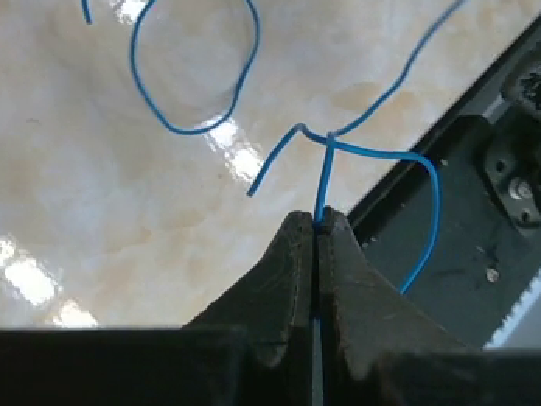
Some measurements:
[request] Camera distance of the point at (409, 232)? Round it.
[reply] Looks like 32 centimetres.
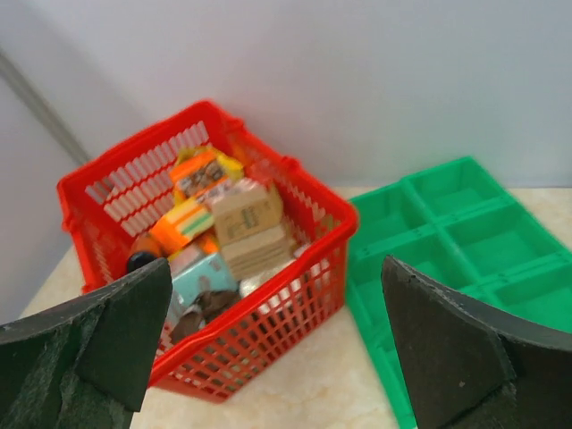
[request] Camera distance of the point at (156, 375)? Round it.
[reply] Looks like 34 centimetres.
